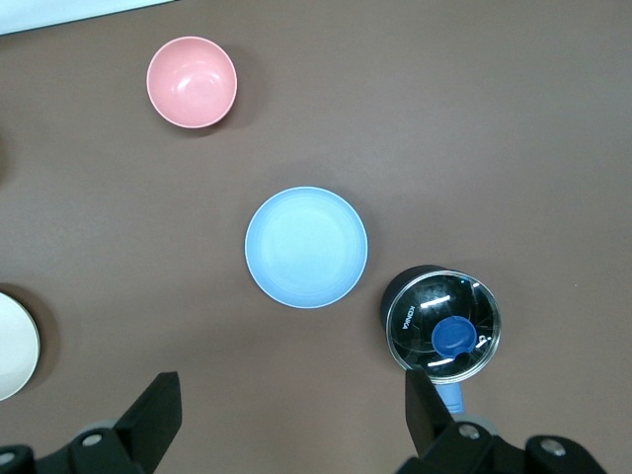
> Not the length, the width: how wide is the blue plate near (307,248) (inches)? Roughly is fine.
about 8 inches
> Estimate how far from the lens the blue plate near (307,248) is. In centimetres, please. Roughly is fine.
about 64 centimetres
